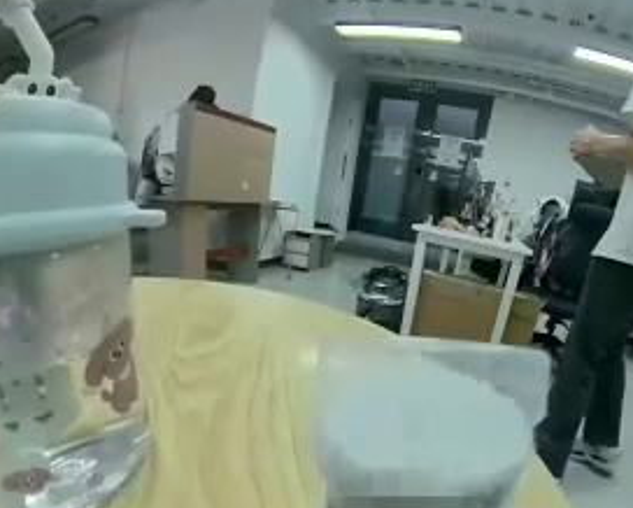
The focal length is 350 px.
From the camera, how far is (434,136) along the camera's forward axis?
188.06 inches

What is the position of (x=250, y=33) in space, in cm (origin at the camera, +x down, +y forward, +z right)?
(-198.9, 315.0, -65.0)

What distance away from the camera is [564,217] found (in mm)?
2285

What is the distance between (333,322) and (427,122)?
5087mm

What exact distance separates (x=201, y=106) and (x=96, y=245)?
2373mm

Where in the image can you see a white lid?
[420, 434]

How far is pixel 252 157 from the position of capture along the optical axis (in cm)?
271.7

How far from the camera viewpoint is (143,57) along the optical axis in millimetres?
3677

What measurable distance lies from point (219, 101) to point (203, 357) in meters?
3.50

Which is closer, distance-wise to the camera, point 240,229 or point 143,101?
point 240,229

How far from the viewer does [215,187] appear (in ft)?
8.02

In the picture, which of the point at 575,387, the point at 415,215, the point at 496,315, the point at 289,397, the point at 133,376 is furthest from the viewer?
the point at 415,215

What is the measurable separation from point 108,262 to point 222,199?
2501 millimetres

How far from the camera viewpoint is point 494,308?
1.64 m

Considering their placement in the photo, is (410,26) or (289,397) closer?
(289,397)

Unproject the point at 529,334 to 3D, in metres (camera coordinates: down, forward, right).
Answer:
(0.384, 1.572, 1.102)

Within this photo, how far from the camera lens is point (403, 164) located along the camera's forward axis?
16.431 feet

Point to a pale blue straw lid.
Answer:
(8, 185)

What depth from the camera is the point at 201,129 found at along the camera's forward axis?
2243 millimetres
